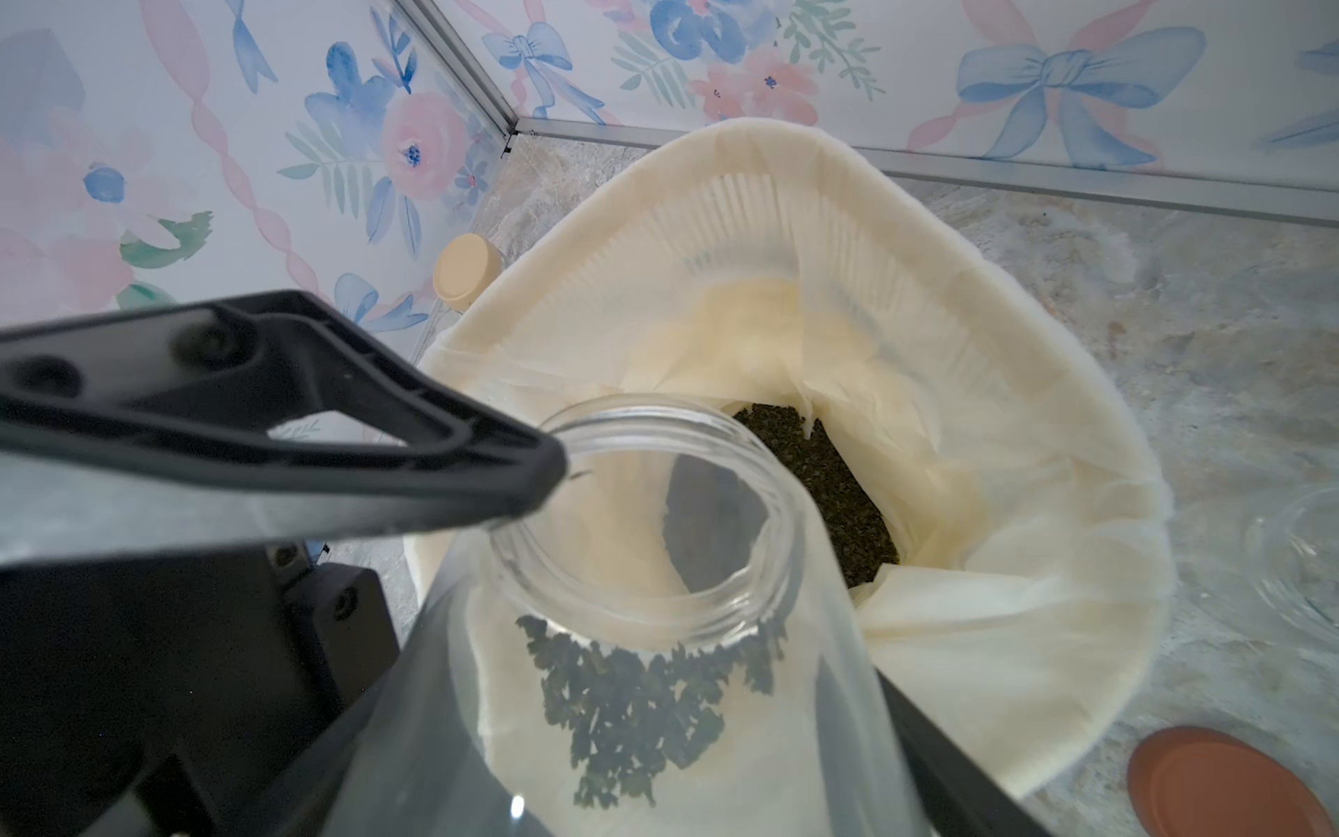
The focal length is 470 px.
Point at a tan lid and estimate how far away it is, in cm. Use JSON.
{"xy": [465, 273], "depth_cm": 52.4}
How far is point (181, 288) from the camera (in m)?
0.508
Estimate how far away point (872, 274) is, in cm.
20.8
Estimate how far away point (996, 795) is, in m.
0.060
